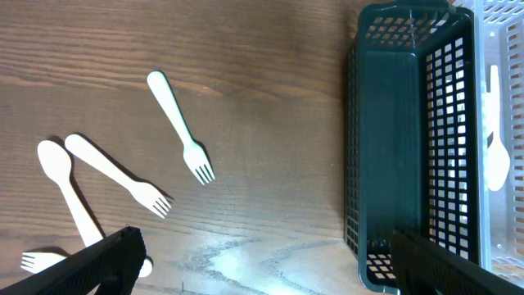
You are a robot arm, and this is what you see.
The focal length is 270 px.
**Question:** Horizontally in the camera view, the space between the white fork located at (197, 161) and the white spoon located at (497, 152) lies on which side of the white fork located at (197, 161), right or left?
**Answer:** right

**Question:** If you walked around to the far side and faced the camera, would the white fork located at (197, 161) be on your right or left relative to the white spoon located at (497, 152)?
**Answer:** right

